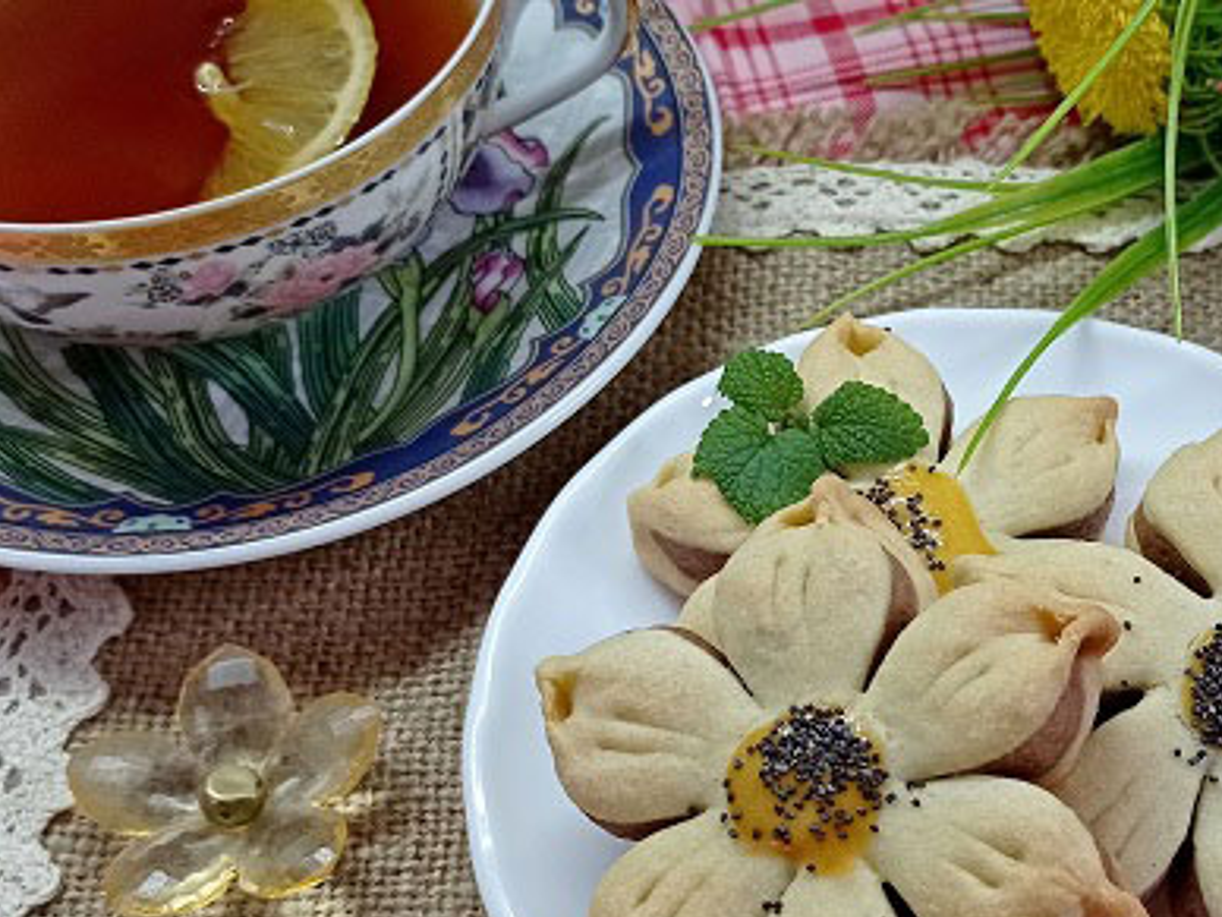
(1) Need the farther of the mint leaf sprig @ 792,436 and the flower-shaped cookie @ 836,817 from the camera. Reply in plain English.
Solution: The mint leaf sprig, by depth.
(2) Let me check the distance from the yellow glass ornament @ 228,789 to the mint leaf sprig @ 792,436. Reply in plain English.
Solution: My estimate is 0.096 m.
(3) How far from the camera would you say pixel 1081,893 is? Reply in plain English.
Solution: 0.290 m from the camera.
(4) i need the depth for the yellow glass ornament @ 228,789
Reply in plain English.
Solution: Looks like 0.352 m.
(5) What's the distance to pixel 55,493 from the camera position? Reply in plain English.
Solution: It's roughly 0.375 m from the lens.
